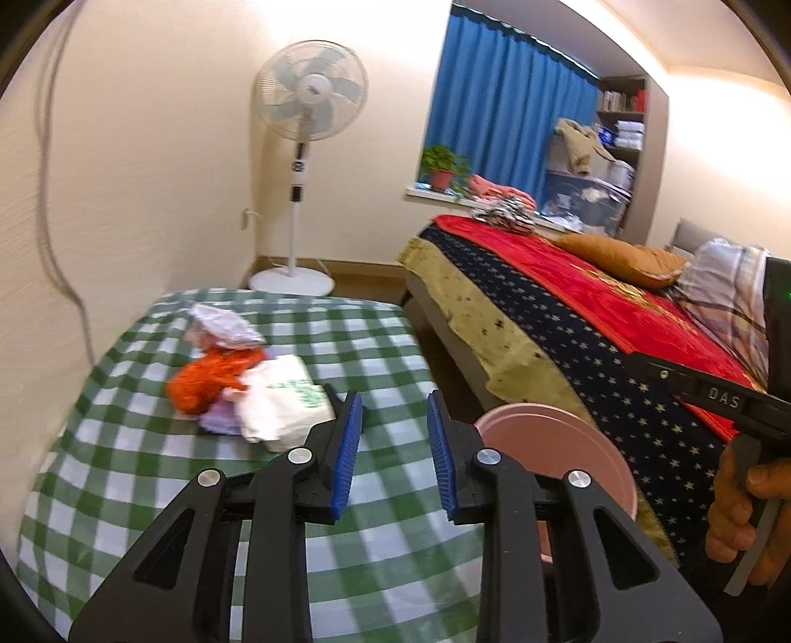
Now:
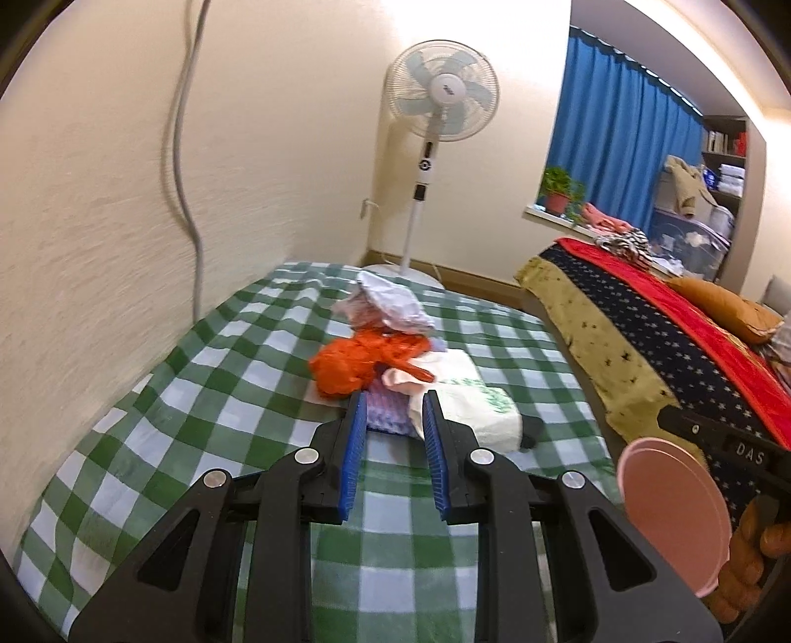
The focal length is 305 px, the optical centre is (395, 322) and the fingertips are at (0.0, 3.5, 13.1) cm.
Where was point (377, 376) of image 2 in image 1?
[221, 389]
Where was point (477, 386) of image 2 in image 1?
[300, 385]
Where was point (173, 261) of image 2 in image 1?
[64, 324]
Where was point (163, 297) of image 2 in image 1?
[63, 355]
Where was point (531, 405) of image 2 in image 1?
[367, 392]
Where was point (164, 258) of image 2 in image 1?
[56, 324]
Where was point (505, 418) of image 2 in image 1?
[315, 411]
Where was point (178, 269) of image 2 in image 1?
[66, 331]
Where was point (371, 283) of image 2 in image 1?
[204, 313]
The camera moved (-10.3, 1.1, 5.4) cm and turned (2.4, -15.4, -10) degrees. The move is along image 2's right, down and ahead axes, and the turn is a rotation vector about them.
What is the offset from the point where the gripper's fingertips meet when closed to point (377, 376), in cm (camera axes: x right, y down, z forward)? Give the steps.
Same point in image 1: (221, 389)
Lens distortion: too large to triangulate
Estimated depth ≈ 24.9 cm
Right of the camera = (x − centre x) × depth ÷ focal length = (377 − 395) × 24.9 ÷ 305 = -1.5 cm
Down from the camera = (y − centre y) × depth ÷ focal length = (376 − 322) × 24.9 ÷ 305 = 4.4 cm
Offset = (right, down, depth) − fingertips = (-1.5, 4.4, 24.9) − (0.0, 3.5, 13.1) = (-1.5, 0.9, 11.8) cm
Would the fingertips close on that exact spot? no
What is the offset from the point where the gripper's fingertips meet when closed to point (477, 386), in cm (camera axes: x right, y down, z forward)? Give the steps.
Same point in image 1: (300, 385)
Lens distortion: too large to triangulate
Estimated depth ≈ 25.3 cm
Right of the camera ≈ 7.1 cm
Down from the camera ≈ 5.4 cm
Offset = (right, down, depth) − fingertips = (7.1, 5.4, 25.3) − (0.0, 3.5, 13.1) = (7.1, 1.9, 12.2) cm
Would the fingertips close on that exact spot? no
